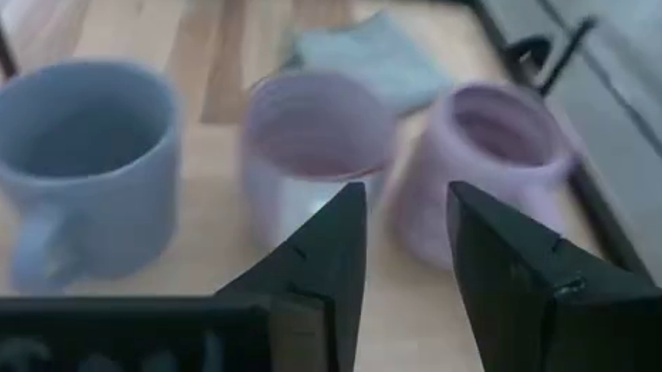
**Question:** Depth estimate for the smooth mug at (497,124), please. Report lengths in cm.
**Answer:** 29.1 centimetres.

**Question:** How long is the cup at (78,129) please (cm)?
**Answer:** About 11.4 centimetres, I think.

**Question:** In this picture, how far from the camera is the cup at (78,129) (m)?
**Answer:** The camera is 0.250 metres from the cup at (78,129).

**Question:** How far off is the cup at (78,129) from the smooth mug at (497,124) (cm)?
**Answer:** Somewhere around 24.4 centimetres.

